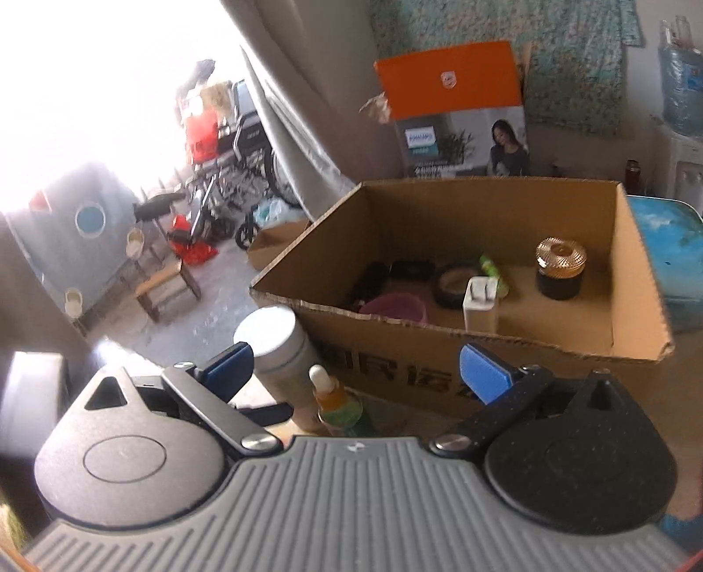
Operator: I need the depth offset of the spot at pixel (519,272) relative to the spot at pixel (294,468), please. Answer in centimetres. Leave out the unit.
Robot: 31.4
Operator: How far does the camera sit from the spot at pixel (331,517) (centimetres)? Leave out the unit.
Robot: 3.9
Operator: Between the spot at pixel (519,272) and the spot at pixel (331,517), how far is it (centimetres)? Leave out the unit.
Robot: 38.3
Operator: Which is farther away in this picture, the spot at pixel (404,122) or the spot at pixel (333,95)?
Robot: spot at pixel (333,95)
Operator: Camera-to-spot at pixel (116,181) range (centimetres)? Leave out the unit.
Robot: 172.4
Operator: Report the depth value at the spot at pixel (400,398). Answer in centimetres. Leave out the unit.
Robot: 26.5
